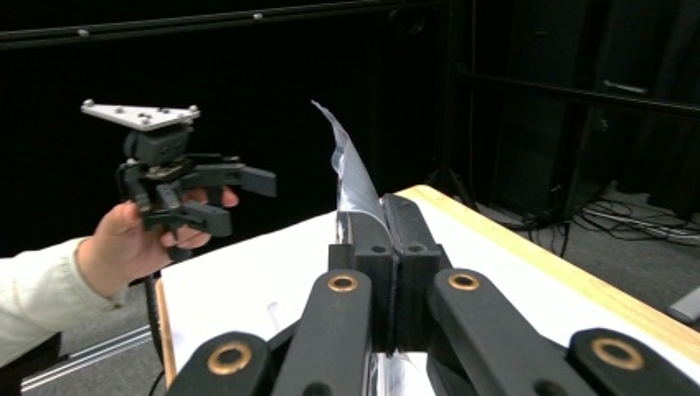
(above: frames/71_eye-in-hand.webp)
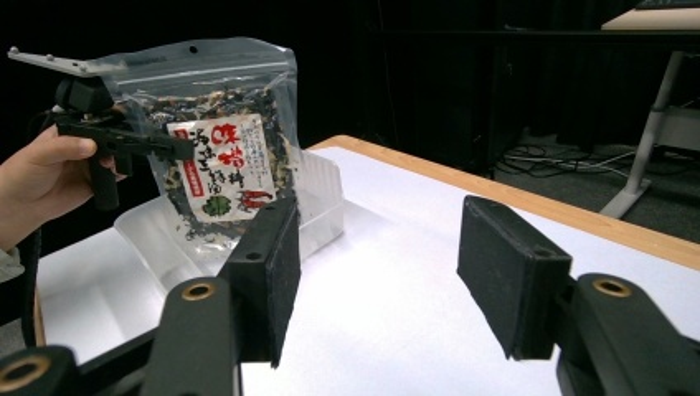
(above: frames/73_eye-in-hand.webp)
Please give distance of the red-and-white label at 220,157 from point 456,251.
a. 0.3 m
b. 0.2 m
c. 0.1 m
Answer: a
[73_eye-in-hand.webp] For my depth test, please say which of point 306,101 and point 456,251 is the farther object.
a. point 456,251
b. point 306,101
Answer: b
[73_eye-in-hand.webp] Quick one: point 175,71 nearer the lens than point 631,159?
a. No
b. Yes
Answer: b
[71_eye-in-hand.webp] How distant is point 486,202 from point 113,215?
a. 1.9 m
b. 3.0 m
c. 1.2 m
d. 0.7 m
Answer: a
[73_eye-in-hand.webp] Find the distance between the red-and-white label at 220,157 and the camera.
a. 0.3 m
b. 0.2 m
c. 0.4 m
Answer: c
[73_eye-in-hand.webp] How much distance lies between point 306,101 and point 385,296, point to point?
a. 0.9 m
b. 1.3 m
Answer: b
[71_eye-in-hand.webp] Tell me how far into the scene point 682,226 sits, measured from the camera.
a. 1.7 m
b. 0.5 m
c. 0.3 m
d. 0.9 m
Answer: a
